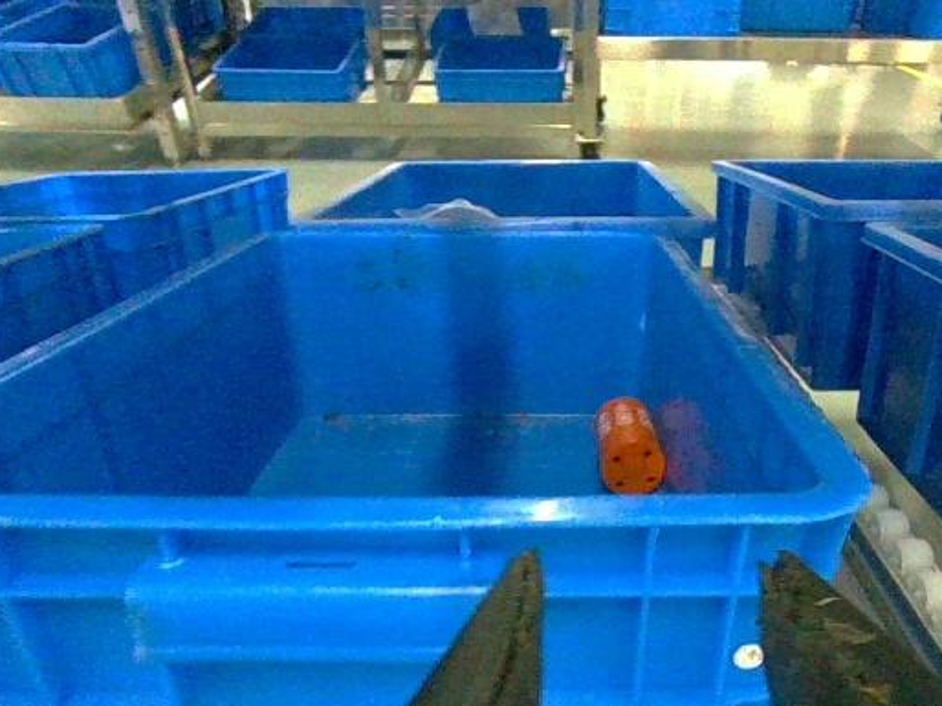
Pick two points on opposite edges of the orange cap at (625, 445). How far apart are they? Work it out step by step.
True size ≈ 3.9 cm
Endpoints: (600, 449), (658, 442)
Size in pixels = √((658 − 600)² + (449 − 442)²) = 58 px
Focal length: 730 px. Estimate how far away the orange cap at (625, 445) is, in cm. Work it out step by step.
Depth = focal length × true size / size in pixels = 730 × 3.9 / 58 = 49.1 cm
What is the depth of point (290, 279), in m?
0.582
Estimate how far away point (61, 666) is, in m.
0.217
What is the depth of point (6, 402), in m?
0.286
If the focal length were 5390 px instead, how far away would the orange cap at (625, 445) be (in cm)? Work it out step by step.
Depth = focal length × true size / size in pixels = 5390 × 3.9 / 58 = 362.4 cm
